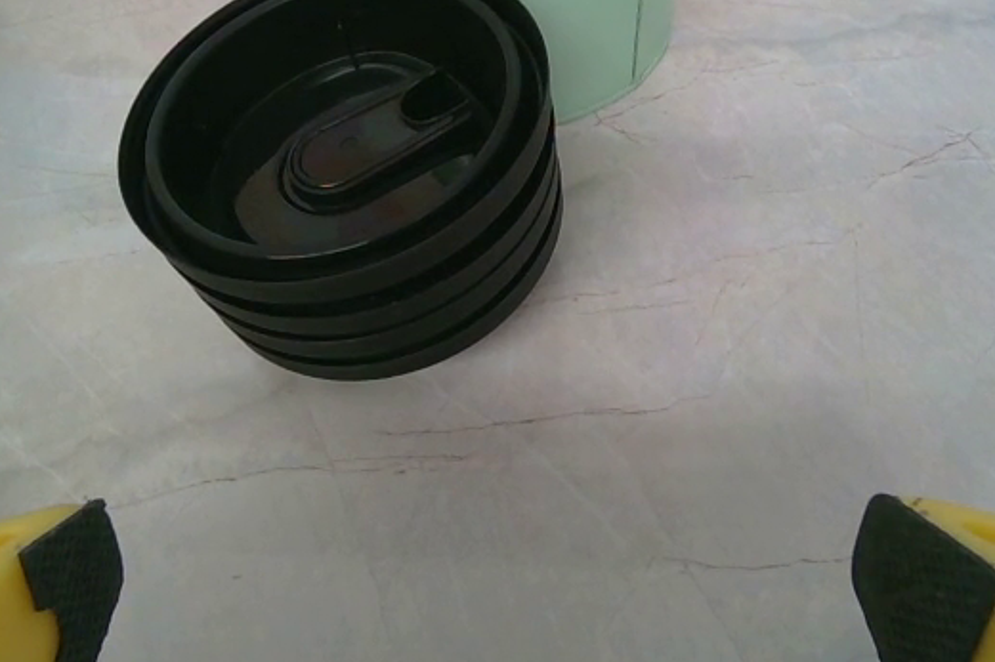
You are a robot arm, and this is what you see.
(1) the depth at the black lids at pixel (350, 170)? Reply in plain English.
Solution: The black lids at pixel (350, 170) lie at roughly 16.2 centimetres from the camera.
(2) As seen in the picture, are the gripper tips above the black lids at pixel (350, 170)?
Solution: No.
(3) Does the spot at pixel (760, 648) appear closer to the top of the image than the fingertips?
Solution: No.
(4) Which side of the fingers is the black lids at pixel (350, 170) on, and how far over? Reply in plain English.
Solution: Compared with the fingertips, the black lids at pixel (350, 170) sit off to the side by 2.9 centimetres left.
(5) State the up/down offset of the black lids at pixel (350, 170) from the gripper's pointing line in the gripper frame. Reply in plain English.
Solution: In the gripper's frame, the black lids at pixel (350, 170) sits relative to its pointing line, up or down, at 1.8 centimetres up.
